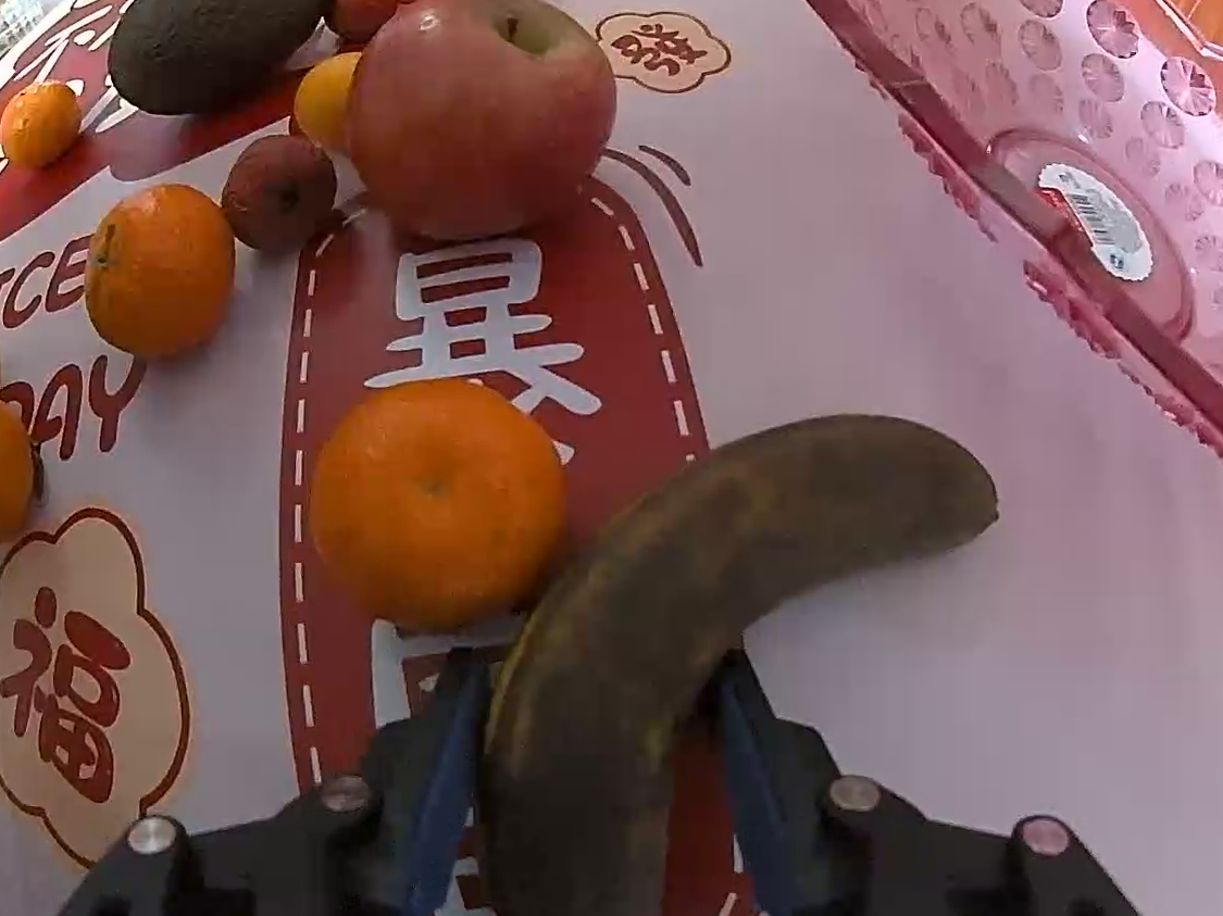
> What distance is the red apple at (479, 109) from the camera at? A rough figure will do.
12 centimetres.
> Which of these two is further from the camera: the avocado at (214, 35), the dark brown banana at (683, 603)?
The avocado.
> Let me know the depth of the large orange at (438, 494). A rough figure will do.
11 centimetres.
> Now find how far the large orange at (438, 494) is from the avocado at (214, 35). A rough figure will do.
19 centimetres.
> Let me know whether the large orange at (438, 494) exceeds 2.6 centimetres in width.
Yes.
